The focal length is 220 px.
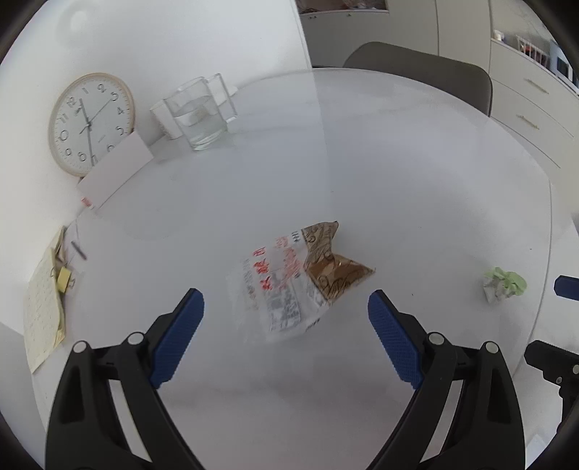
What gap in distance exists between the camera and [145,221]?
0.973 ft

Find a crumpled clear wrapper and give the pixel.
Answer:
[293, 278]

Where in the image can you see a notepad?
[43,307]

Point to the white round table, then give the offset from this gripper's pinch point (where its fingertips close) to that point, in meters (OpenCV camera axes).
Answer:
[362, 173], offset (0.090, -0.107, 0.114)

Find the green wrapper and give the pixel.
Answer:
(503,283)

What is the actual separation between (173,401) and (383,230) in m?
0.260

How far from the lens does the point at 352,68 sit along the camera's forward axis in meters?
0.506

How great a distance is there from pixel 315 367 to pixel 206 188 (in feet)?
0.856

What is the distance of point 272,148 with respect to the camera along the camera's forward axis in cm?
31.3

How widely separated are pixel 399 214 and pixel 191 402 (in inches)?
10.55

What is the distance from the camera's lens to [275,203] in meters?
0.249

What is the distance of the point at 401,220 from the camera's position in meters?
0.199

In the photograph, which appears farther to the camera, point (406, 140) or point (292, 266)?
point (406, 140)

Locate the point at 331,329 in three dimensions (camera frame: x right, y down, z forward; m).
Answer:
(0.036, 0.074, 0.162)

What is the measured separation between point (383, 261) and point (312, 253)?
0.251 feet

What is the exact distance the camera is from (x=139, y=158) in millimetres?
397

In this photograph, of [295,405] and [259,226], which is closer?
[295,405]

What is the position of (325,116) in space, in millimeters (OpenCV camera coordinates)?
(68, -202, 337)

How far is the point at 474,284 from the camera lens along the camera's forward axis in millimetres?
144

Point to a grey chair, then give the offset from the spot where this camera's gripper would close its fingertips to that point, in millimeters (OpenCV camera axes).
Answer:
(427, 79), offset (355, -423, 237)

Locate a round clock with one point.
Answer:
(90, 123)

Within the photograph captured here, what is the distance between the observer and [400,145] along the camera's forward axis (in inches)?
10.21

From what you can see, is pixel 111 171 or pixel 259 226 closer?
pixel 259 226
